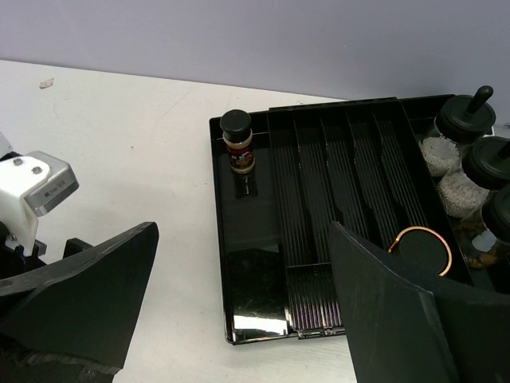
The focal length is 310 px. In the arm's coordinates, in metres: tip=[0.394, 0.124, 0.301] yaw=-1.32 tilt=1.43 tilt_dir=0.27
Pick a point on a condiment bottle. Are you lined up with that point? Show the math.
Condiment bottle: pixel (466, 117)
Where the gripper would land if it went straight down: (265, 324)
Gap right in the picture ≈ 0.257 m
Gap up in the picture ≈ 0.223 m
Picture right, in the arm's axes = (cos(yaw), sin(yaw)) = (cos(-1.32), sin(-1.32)) = (0.248, -0.969)
Picture up, in the arm's axes = (-sin(yaw), cos(yaw)) = (0.969, 0.248)
Move = gap right · picture right + gap up · picture up = 0.257 · (0.248, -0.969) + 0.223 · (0.969, 0.248) = (0.280, -0.194) m
New position = tip + move = (0.394, 0.124) + (0.280, -0.194) = (0.674, -0.070) m
Length of the move = √(0.280² + (-0.194)²) = 0.341 m
Lined up (within 0.02 m)? 0.341 ≥ 0.02, so no
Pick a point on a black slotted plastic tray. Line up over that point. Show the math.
Black slotted plastic tray: pixel (344, 163)
Where the gripper would land if it went straight down: (265, 324)
Gap right in the picture ≈ 0.124 m
Gap up in the picture ≈ 0.228 m
Picture right, in the arm's axes = (cos(yaw), sin(yaw)) = (cos(-1.32), sin(-1.32)) = (0.248, -0.969)
Picture up, in the arm's axes = (-sin(yaw), cos(yaw)) = (0.969, 0.248)
Move = gap right · picture right + gap up · picture up = 0.124 · (0.248, -0.969) + 0.228 · (0.969, 0.248) = (0.252, -0.064) m
New position = tip + move = (0.394, 0.124) + (0.252, -0.064) = (0.646, 0.060) m
Length of the move = √(0.252² + (-0.064)²) = 0.260 m
Lined up before moving (within 0.02 m)? 0.260 ≥ 0.02, so no
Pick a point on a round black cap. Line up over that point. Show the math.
Round black cap: pixel (236, 121)
Where the gripper would land if it went straight down: (265, 324)
Gap right in the picture ≈ -0.032 m
Gap up in the picture ≈ 0.231 m
Picture right, in the arm's axes = (cos(yaw), sin(yaw)) = (cos(-1.32), sin(-1.32)) = (0.248, -0.969)
Picture up, in the arm's axes = (-sin(yaw), cos(yaw)) = (0.969, 0.248)
Move = gap right · picture right + gap up · picture up = -0.032 · (0.248, -0.969) + 0.231 · (0.969, 0.248) = (0.216, 0.088) m
New position = tip + move = (0.394, 0.124) + (0.216, 0.088) = (0.610, 0.212) m
Length of the move = √(0.216² + 0.088²) = 0.233 m
Lined up before moving (within 0.02 m)? 0.233 ≥ 0.02, so no
